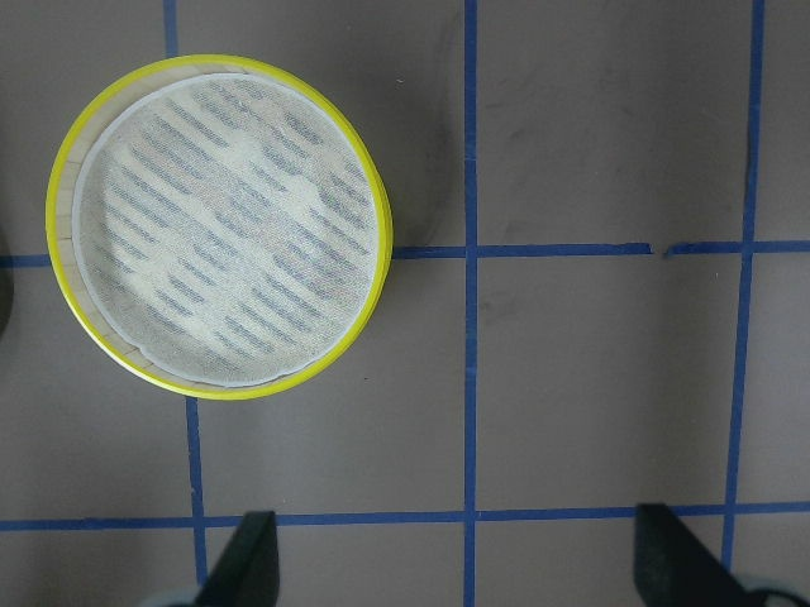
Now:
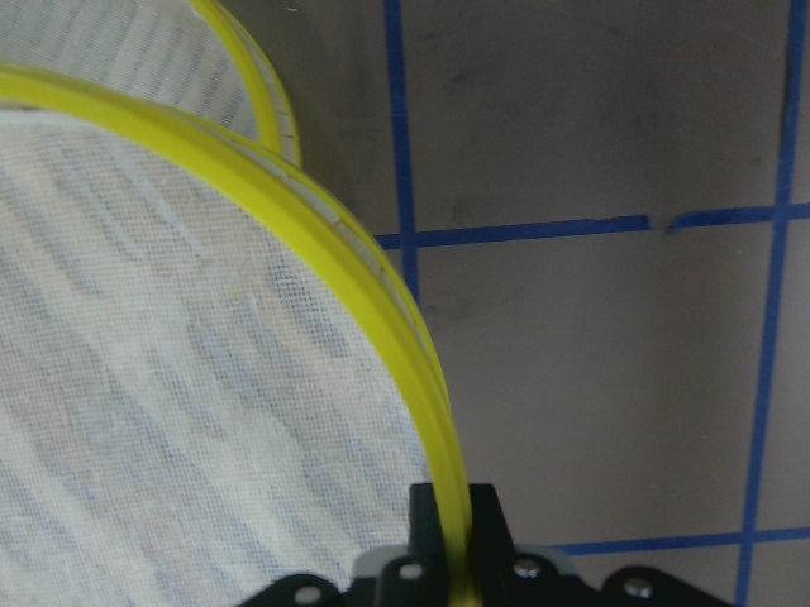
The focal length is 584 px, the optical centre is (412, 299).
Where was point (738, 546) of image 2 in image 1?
[722, 517]
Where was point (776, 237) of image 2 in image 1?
[744, 265]
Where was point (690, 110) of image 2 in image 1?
[680, 168]
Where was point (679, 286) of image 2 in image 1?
[672, 298]
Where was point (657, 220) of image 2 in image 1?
[657, 247]
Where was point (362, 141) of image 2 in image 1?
[442, 177]
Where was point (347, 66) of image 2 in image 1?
[436, 123]
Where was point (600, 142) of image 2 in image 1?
[615, 187]
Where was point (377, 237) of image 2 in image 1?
[449, 248]
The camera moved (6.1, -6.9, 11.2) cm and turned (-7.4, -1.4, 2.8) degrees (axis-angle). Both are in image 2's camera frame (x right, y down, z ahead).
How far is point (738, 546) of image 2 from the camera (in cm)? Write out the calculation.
In image 1: (722, 517)
Lens distortion: small
Without the rotation = (722, 517) rotated by (7.4, 1.4, -2.8) degrees = (737, 422)
Shift in y = 422 - 546 = -124 px
Pixels from centre = 422 - 299 = 123 px
Depth = (focal length * move down - pixels from centre * move ahead) / shift = (584 * (-6.9) - 123 * 11.2) / (-124) = (-4029.6 - 1377.6) / (-124) = -5407.2 / (-124) = 43.6 cm
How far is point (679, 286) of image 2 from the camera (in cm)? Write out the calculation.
In image 1: (672, 298)
Lens distortion: small
Without the rotation = (672, 298) rotated by (7.4, 1.4, -2.8) degrees = (690, 208)
Shift in y = 208 - 286 = -78 px
Pixels from centre = 208 - 299 = -91 px
Depth = (focal length * move down - pixels from centre * move ahead) / shift = (584 * (-6.9) - (-91) * 11.2) / (-78) = (-4029.6 - (-1019.2)) / (-78) = -3010.4 / (-78) = 38.6 cm
